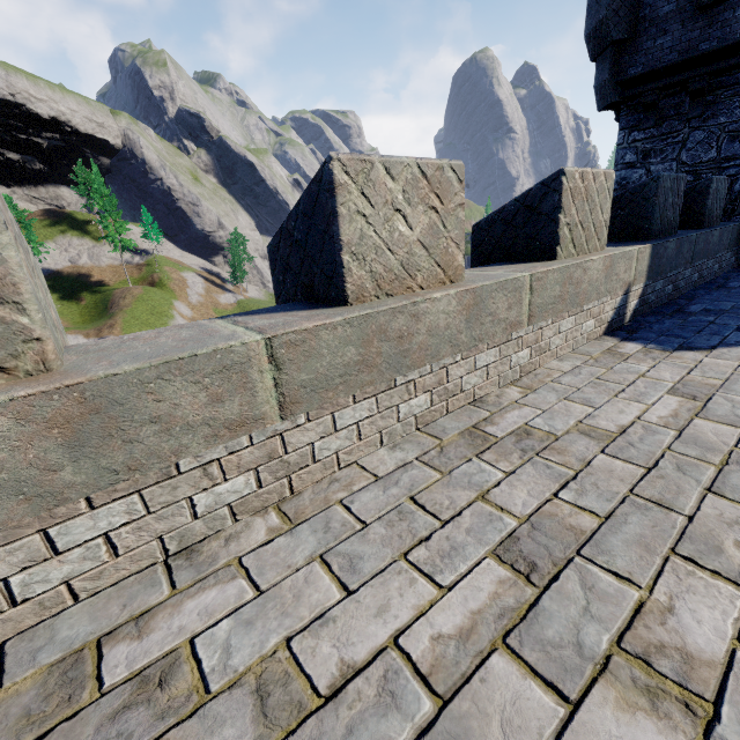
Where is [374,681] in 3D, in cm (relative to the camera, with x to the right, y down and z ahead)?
(1, 114, 135)

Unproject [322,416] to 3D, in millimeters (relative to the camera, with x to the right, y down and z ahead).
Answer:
(-312, 305, 2406)

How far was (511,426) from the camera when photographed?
9.69ft

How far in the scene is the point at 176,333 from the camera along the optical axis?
2305 millimetres

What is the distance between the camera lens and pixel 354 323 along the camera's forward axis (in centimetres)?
239

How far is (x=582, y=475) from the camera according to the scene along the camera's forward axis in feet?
7.57

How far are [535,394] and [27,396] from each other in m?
3.49

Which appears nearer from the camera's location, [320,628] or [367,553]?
[320,628]

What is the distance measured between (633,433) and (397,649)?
90.2 inches

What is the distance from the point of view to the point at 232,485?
83.7 inches

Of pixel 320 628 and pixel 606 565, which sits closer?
pixel 320 628

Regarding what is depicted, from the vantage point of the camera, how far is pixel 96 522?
5.70ft

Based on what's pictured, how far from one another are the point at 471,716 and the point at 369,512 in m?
1.03

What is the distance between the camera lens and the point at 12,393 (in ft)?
4.90

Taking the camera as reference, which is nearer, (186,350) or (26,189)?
(186,350)

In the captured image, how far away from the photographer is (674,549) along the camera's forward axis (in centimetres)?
177

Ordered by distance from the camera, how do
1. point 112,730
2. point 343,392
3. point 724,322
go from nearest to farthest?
point 112,730, point 343,392, point 724,322

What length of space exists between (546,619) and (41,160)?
89291 millimetres

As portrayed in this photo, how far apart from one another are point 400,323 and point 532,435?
1.34 metres

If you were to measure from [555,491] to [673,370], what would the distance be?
251 centimetres

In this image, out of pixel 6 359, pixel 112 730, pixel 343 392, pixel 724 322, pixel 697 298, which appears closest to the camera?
pixel 112 730

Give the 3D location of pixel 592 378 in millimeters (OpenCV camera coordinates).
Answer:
(2184, 85, 3631)

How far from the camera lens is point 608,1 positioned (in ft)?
31.1
